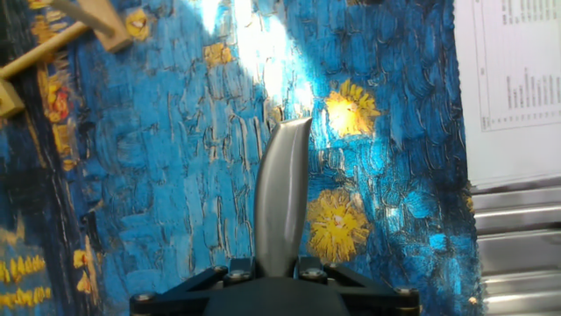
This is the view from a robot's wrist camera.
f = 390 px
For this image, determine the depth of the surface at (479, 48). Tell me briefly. 34.0cm, roughly.
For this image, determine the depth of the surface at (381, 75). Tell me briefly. 34.5cm, roughly.
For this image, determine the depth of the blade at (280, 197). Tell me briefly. 16.0cm, roughly.
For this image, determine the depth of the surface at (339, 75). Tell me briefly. 34.4cm, roughly.
